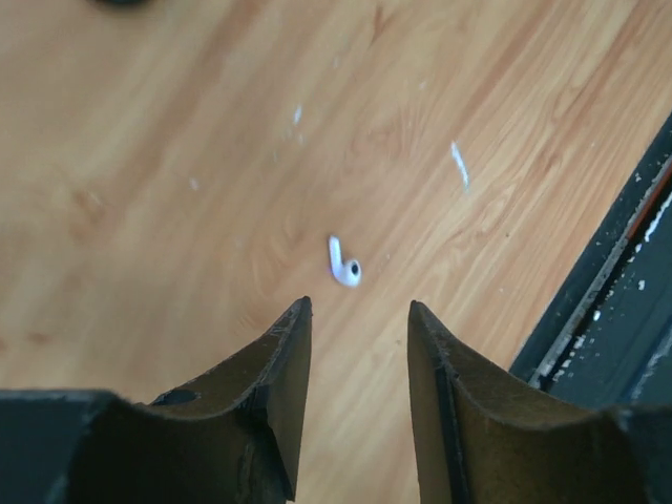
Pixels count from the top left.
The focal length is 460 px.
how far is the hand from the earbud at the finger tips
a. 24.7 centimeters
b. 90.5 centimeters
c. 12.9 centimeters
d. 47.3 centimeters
c
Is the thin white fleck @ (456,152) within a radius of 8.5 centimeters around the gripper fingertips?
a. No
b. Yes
a
